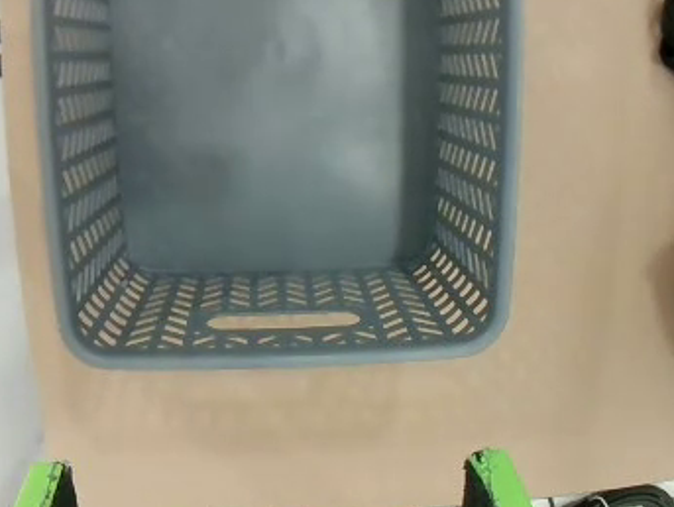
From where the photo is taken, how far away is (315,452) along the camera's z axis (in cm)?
50.5

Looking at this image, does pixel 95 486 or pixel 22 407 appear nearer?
pixel 95 486

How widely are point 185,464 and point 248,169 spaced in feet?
0.728

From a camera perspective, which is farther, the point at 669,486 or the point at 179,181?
the point at 669,486

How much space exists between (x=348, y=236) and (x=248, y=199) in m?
0.069

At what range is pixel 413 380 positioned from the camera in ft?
1.630

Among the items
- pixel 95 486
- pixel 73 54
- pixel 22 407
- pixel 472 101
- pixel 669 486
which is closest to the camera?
pixel 73 54

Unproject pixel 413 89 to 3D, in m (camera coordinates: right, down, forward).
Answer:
(0.048, -0.103, 0.437)

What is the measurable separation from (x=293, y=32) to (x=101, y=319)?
0.204 metres

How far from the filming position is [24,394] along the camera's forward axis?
3.488 ft

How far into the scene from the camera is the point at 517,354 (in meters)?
0.499

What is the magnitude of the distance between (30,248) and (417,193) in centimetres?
25.7

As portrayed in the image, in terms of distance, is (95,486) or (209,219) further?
(95,486)

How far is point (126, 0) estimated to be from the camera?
404 mm

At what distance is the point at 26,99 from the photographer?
1.368ft

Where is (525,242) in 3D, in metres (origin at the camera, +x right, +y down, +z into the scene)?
(0.129, -0.008, 0.476)

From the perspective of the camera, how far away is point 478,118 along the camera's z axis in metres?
0.364

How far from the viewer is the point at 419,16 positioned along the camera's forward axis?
1.392 feet

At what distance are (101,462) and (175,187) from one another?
21.7cm

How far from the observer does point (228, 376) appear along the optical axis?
48.2cm

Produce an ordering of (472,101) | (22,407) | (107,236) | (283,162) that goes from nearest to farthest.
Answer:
(472,101), (107,236), (283,162), (22,407)

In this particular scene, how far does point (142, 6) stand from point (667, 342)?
44.5cm

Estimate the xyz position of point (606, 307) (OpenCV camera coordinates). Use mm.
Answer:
(197, 38, 495)
